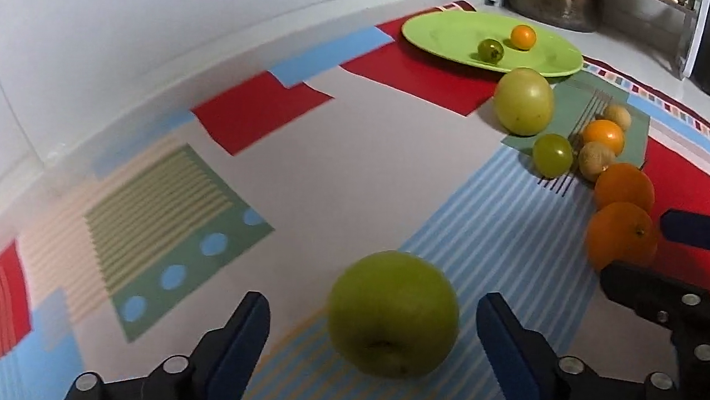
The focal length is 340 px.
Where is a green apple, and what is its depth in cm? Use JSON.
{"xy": [393, 310], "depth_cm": 10.3}
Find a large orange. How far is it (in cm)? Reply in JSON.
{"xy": [622, 232], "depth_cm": 13.2}
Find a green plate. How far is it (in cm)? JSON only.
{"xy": [452, 33], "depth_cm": 38.9}
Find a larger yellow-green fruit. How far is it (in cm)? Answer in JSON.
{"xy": [523, 96], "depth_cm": 21.5}
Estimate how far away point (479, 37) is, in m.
0.387
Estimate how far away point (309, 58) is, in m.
0.330
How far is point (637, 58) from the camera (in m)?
0.411
